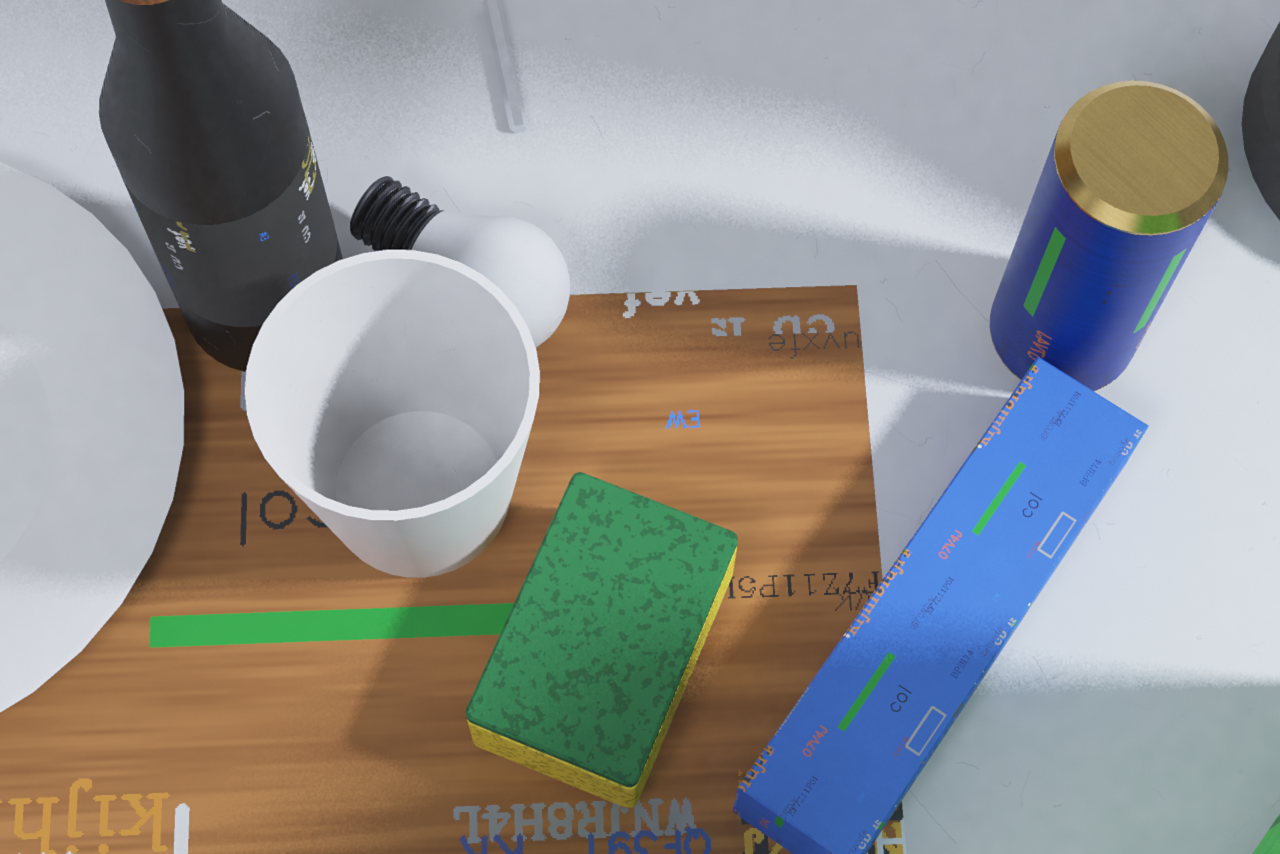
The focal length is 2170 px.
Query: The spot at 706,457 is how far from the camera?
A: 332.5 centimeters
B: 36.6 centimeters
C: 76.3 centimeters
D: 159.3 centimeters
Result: C
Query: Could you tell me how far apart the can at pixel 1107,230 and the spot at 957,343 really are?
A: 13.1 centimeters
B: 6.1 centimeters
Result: A
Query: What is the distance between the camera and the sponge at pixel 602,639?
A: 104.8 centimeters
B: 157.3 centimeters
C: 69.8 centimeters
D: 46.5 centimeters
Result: C
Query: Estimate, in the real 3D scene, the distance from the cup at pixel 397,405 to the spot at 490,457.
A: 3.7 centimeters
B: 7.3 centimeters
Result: A
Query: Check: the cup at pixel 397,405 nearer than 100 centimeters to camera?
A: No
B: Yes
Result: B
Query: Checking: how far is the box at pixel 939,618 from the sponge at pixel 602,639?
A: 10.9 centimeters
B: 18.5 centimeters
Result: A
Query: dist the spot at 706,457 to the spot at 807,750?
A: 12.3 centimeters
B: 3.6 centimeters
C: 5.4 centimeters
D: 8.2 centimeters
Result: A
